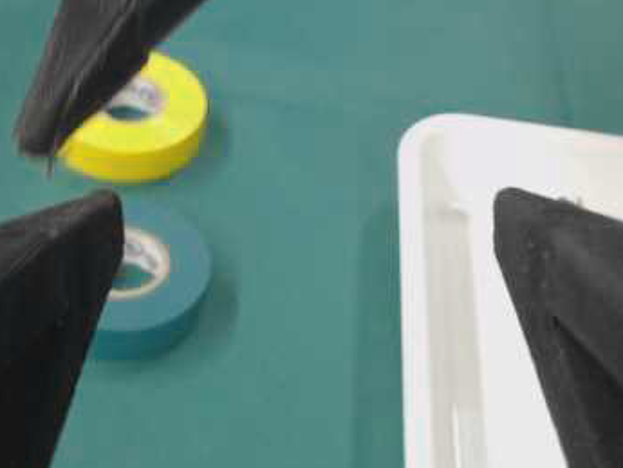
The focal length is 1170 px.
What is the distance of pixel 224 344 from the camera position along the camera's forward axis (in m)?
0.466

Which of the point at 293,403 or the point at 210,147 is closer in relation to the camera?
the point at 293,403

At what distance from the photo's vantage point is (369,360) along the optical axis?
0.472 meters

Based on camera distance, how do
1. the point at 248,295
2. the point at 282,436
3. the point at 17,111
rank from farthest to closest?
the point at 17,111
the point at 248,295
the point at 282,436

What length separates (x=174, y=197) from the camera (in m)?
0.515

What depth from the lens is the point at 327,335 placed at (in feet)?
1.566

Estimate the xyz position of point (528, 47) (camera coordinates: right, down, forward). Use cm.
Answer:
(11.8, -10.1, 63.3)

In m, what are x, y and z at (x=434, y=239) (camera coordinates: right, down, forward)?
(0.054, 0.002, 0.513)

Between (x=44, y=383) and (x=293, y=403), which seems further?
(x=293, y=403)

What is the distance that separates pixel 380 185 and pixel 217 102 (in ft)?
0.294

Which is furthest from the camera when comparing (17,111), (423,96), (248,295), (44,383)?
(423,96)

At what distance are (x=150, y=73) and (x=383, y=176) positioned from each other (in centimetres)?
11.8

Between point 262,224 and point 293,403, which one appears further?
point 262,224

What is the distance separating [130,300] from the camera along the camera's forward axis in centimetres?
45.4

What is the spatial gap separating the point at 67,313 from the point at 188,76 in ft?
1.372

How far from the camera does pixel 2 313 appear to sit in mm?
116

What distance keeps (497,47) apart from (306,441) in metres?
0.278

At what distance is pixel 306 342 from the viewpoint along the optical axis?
473 mm

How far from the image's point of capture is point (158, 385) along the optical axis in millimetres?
448

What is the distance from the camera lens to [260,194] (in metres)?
0.525

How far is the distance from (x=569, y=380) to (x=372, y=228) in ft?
1.287

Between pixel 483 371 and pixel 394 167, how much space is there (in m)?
0.119

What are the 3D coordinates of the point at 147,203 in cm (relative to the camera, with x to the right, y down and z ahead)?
(-6.8, -1.3, 49.1)
